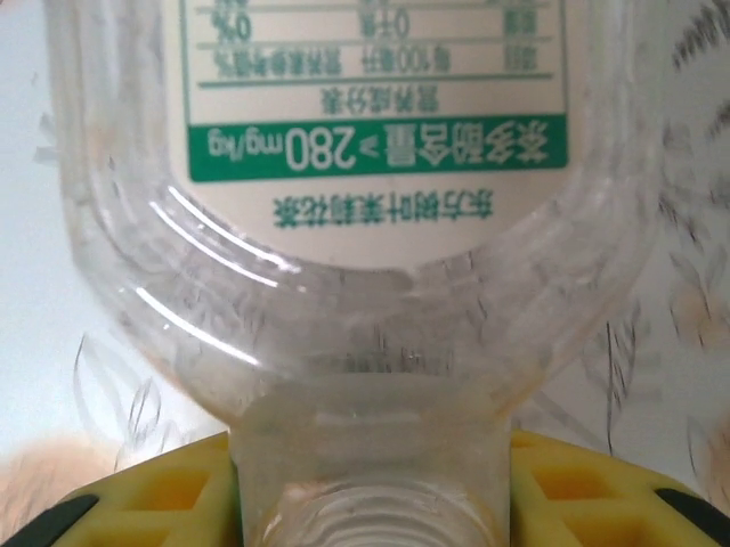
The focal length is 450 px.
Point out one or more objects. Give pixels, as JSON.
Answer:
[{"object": "bottle", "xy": [365, 228]}]

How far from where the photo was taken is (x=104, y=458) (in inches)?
3.90

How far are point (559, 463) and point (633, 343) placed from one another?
47 millimetres

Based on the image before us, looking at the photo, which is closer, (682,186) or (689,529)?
(689,529)

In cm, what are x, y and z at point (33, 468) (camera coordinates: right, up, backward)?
(-7.5, -4.4, -9.9)

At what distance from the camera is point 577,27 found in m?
0.099

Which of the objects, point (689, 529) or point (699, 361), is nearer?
point (689, 529)

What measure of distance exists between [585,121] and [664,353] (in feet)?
0.188

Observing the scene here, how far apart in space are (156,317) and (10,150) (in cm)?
4.8

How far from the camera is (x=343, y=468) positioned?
6.2 cm

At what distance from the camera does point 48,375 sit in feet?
0.321

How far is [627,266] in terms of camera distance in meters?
0.102

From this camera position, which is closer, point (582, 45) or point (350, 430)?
point (350, 430)

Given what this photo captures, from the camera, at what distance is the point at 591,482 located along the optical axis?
0.225 ft

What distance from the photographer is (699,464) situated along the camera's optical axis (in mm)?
105

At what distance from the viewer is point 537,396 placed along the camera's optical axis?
103mm

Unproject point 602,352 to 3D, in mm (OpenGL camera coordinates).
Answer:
(55, -19, -103)

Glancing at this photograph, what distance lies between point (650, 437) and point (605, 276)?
40mm
